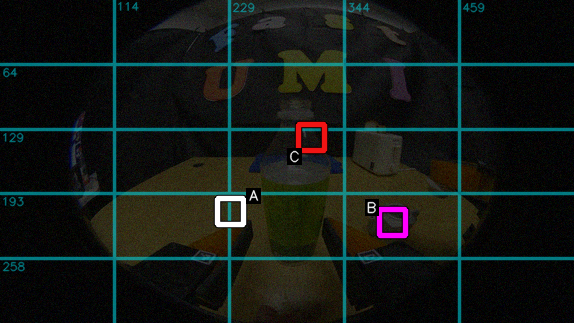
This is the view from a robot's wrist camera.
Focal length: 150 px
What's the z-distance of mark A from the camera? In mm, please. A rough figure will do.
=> 240
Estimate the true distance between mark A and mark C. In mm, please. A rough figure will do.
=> 223
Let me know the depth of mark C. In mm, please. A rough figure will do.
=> 106
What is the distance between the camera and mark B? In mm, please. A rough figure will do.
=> 116
